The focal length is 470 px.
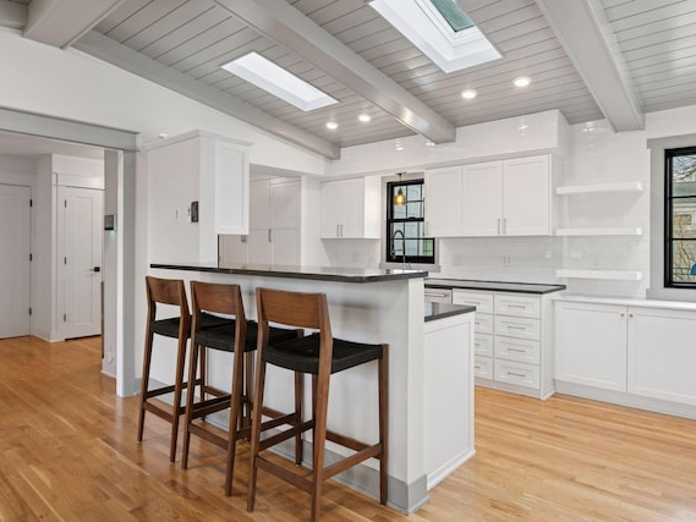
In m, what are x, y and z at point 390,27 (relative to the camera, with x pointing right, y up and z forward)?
(0.30, 1.63, 3.26)

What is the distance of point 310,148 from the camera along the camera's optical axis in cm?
570

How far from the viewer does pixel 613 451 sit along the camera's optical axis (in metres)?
2.92

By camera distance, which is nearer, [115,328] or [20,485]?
[20,485]

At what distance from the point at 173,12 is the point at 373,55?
4.94 ft

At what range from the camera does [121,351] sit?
425cm

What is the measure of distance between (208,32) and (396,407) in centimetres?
314

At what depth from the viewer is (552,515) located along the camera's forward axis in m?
2.22

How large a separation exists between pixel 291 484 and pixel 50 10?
3.36 metres

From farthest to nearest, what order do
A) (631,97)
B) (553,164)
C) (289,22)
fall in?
(553,164)
(631,97)
(289,22)

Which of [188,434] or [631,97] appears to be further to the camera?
[631,97]

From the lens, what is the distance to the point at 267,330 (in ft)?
7.58

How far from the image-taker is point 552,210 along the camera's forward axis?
14.1ft

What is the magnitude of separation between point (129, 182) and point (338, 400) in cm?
295

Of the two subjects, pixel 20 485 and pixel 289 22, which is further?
pixel 289 22

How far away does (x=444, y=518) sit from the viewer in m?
2.21

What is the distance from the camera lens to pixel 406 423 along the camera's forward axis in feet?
7.51

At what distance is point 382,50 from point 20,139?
440 centimetres

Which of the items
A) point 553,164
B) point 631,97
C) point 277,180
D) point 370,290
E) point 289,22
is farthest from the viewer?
point 277,180

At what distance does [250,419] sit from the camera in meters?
3.03

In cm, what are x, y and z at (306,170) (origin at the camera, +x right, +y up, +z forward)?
(-51, 112, 581)

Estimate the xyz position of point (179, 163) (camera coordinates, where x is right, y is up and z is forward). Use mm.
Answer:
(-1395, 810, 3935)

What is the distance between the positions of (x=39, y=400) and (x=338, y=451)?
286cm
